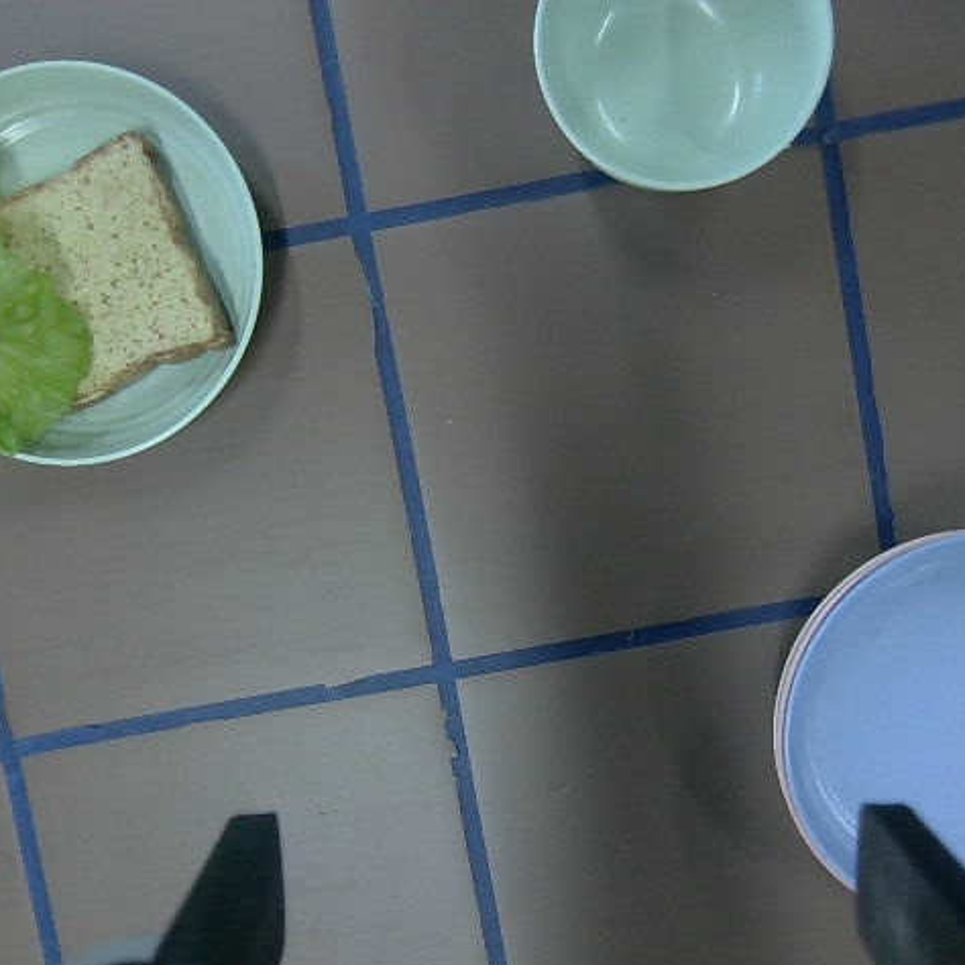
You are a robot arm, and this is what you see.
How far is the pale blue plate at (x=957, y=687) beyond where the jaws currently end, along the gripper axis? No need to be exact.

It's 330 mm.

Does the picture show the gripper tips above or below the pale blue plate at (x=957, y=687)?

In the picture, the gripper tips are below the pale blue plate at (x=957, y=687).

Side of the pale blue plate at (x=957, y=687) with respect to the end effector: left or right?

Going by the photo, right.

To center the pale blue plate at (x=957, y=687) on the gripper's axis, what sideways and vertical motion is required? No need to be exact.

Move the gripper 231 mm right and 82 mm down.

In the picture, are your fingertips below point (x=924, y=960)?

No.

